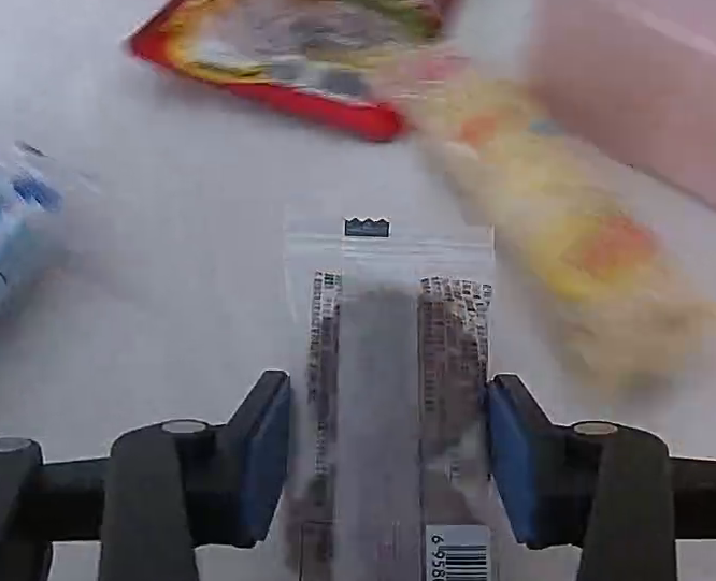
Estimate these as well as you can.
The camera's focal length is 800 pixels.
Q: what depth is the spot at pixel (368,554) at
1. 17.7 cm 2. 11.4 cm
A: 2.
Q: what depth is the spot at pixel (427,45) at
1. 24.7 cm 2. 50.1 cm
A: 1.
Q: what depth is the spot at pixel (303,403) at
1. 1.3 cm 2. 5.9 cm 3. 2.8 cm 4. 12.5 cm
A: 4.
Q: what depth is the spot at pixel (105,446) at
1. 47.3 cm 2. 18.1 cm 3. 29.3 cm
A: 2.
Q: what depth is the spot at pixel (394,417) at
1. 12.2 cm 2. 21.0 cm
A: 1.
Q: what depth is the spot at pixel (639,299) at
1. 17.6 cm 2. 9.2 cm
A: 1.
